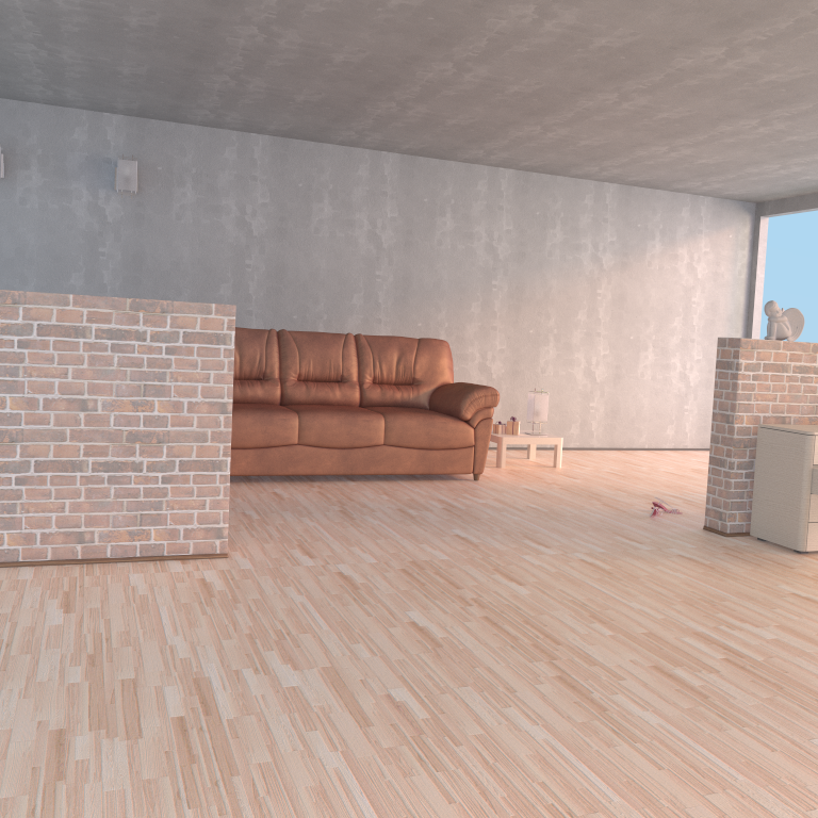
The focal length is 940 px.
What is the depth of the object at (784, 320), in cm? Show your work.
Endpoints: (774, 300), (774, 339)
Physical span ≈ 21.6 cm
Apparent span = 339 - 300 = 39 px
Depth = focal length * physical span / apparent span = 940 * 21.6 / 39 = 520.6 cm
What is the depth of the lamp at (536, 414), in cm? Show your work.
Endpoints: (535, 389), (532, 433)
Physical span ≈ 34.9 cm
Apparent span = sqrt((535 - 532)^2 + (433 - 389)^2) = 44 px
Depth = focal length * physical span / apparent span = 940 * 34.9 / 44 = 745.6 cm
